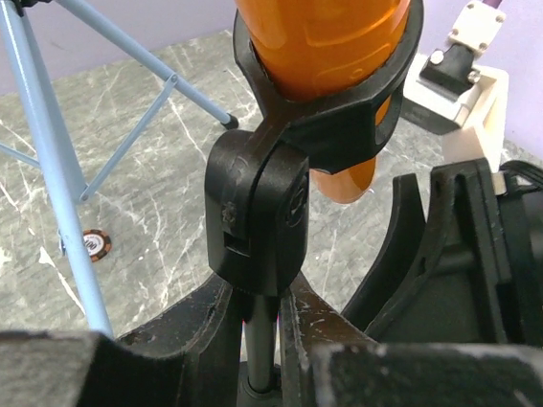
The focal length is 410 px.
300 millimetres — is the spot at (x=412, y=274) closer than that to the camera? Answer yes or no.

Yes

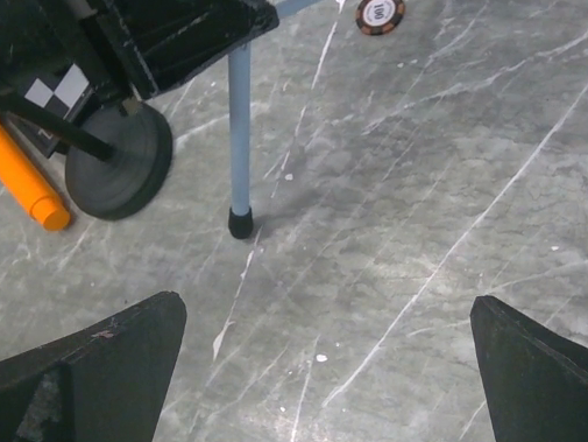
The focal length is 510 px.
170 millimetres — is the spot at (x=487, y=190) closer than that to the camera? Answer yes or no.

No

